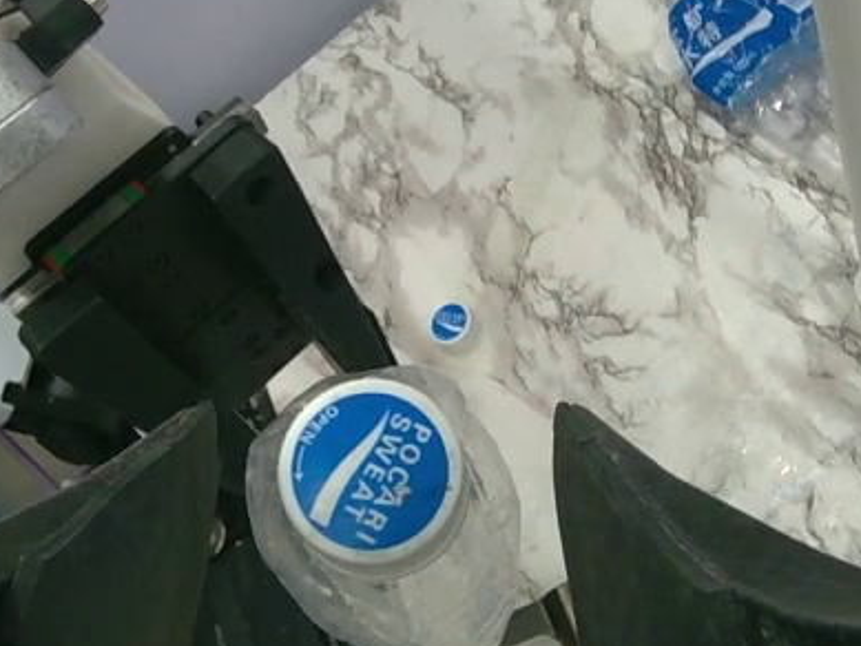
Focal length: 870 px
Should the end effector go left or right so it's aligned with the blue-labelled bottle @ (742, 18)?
Right
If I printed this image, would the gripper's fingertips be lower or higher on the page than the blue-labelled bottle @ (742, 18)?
Lower
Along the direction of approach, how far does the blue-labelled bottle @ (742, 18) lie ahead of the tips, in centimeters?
36.4 cm
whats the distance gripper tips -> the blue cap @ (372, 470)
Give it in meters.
0.017 m
